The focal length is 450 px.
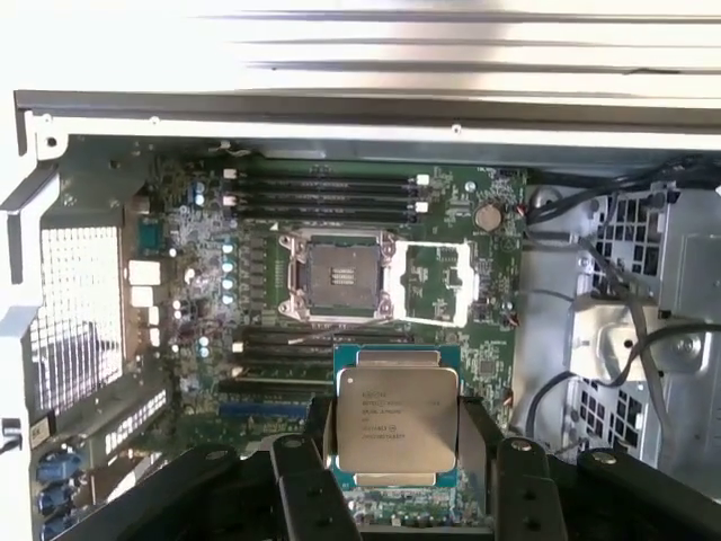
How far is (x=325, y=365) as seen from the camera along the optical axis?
1.207 ft

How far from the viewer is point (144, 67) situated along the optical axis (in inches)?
7.88

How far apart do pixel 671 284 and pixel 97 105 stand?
13.31 inches

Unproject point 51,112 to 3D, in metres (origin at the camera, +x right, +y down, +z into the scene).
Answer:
(-0.143, -0.075, 0.202)

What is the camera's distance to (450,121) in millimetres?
202

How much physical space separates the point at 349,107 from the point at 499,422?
0.959 ft

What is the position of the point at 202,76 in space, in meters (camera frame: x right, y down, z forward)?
(-0.072, -0.091, 0.200)

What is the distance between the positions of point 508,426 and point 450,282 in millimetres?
140

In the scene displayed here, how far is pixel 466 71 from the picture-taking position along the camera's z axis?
0.659 feet

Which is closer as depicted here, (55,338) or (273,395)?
(55,338)

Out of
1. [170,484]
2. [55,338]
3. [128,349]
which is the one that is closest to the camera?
[170,484]

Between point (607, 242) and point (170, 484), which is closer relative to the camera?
point (170, 484)

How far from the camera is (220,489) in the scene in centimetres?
9.7

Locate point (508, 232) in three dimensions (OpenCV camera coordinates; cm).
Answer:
(11.8, -3.5, 35.6)

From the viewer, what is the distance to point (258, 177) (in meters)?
0.350

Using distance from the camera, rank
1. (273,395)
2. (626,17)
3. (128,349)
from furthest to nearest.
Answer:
(273,395)
(128,349)
(626,17)

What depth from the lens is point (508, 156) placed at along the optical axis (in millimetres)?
322

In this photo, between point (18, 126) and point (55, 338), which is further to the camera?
point (55, 338)

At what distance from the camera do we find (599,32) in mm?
197

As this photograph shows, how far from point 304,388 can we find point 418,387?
231mm

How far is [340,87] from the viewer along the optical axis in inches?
7.91

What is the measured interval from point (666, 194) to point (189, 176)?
0.339m

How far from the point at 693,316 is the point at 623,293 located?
1.64 inches
